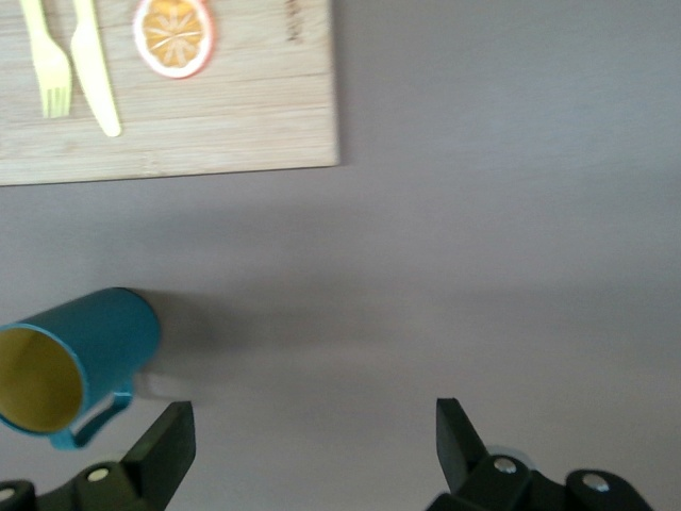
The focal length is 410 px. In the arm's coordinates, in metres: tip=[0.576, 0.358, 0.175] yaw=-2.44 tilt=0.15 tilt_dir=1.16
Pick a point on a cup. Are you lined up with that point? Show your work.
Cup: at (75, 356)
Spot straight below the gripper: (356, 292)
Offset right in the image: about -0.171 m
Offset up in the image: about -0.020 m
Image right, in the arm's axes = (cos(yaw), sin(yaw)) = (cos(-2.44), sin(-2.44)) = (-0.764, -0.645)
Image up, in the arm's axes = (-sin(yaw), cos(yaw)) = (0.645, -0.764)
Move = offset right * image right + offset up * image up = -0.171 * (-0.764, -0.645) + (-0.020) * (0.645, -0.764) = (0.118, 0.126) m
New position = tip + move = (0.576, 0.358) + (0.118, 0.126) = (0.694, 0.484) m
Distance to move = sqrt(0.118^2 + 0.126^2) = 0.173 m
Lined up (within 0.02 m)? 0.173 >= 0.02, so no
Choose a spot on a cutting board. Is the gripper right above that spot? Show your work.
Cutting board: at (259, 111)
Spot straight below the gripper: (356, 292)
Offset right in the image: about -0.069 m
Offset up in the image: about 0.138 m
Image right, in the arm's axes = (cos(yaw), sin(yaw)) = (cos(-2.44), sin(-2.44)) = (-0.764, -0.645)
Image up, in the arm's axes = (-sin(yaw), cos(yaw)) = (0.645, -0.764)
Move = offset right * image right + offset up * image up = -0.069 * (-0.764, -0.645) + 0.138 * (0.645, -0.764) = (0.142, -0.061) m
New position = tip + move = (0.576, 0.358) + (0.142, -0.061) = (0.718, 0.297) m
Distance to move = sqrt(0.142^2 + (-0.061)^2) = 0.155 m
Lined up (within 0.02 m)? 0.155 >= 0.02, so no
